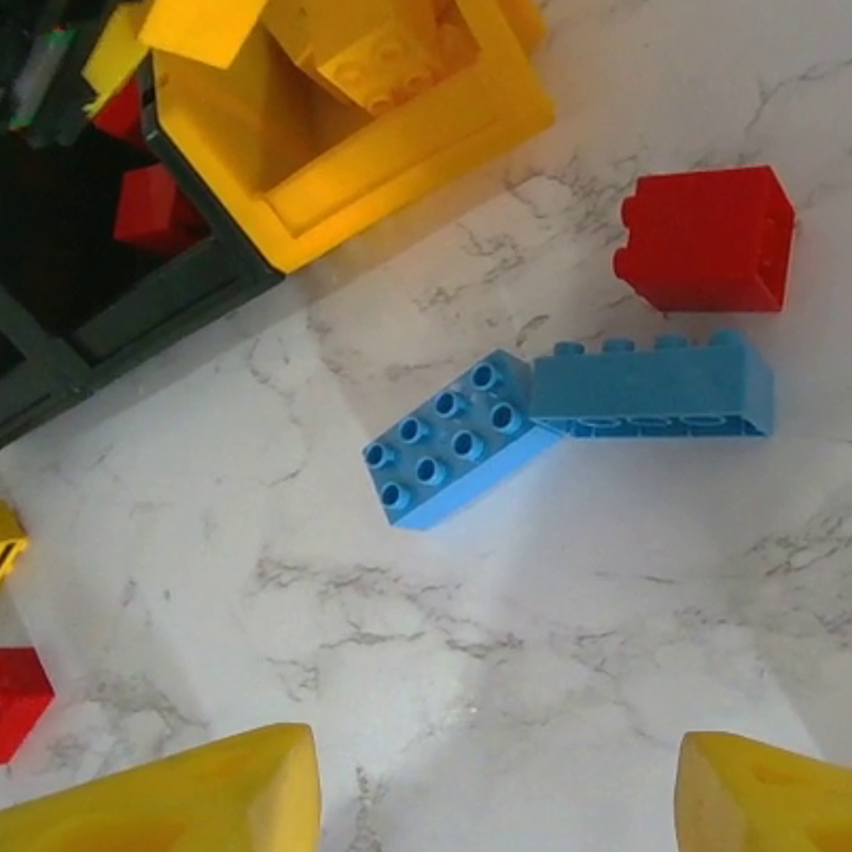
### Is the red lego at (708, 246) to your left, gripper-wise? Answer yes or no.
no

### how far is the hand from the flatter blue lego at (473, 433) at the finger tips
~178 millimeters

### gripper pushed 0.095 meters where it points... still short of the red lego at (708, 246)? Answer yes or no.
yes

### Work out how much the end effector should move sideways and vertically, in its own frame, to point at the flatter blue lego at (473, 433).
left 9 millimeters, down 34 millimeters

